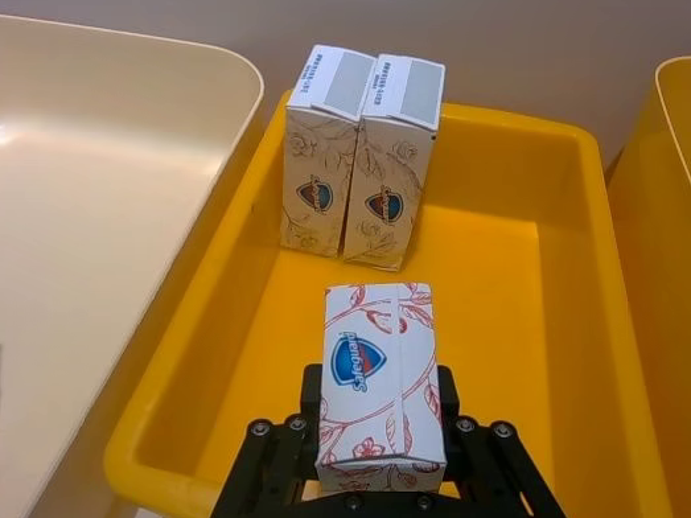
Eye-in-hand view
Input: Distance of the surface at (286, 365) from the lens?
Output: Looks like 26.3 centimetres.
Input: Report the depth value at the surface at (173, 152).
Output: I'd estimate 36.7 centimetres.
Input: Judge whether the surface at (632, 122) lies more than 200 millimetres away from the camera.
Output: yes
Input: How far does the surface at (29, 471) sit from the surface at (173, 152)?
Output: My estimate is 22.1 centimetres.
